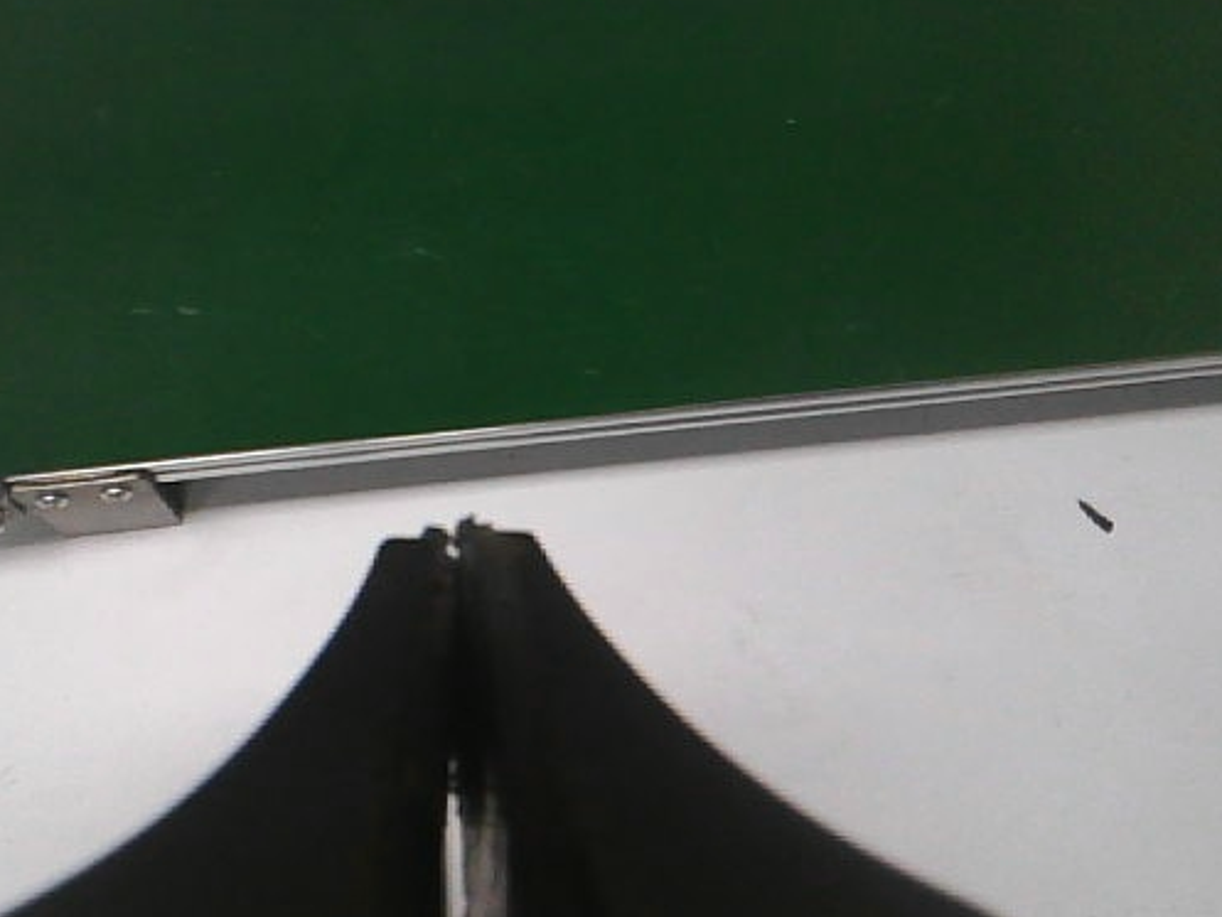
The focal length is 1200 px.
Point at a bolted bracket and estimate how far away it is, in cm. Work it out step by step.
Pixel: (111, 502)
Opposite edges: (22, 509), (182, 496)
Size in pixels = sqrt((182 - 22)^2 + (509 - 496)^2) = 161 px
True size ≈ 4.5 cm
Distance from the camera = focal length * true size / size in pixels = 1200 * 4.5 / 161 = 33.5 cm
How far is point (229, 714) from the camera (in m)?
0.35
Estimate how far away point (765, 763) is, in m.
0.35
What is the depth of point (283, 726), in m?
0.08
